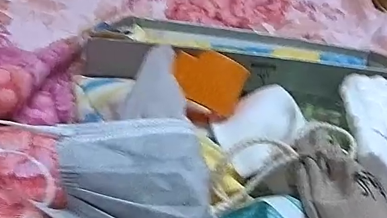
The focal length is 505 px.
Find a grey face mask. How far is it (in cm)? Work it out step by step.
Position in the image: (129, 198)
Opposite edges: (38, 206), (208, 206)
Apparent size = 208 - 38 = 170 px
Actual size ≈ 9.2 cm
Distance from the camera = focal length * actual size / apparent size = 505 * 9.2 / 170 = 27.3 cm
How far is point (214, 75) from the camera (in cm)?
36.8
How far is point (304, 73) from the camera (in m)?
0.465
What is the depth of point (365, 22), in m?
0.866
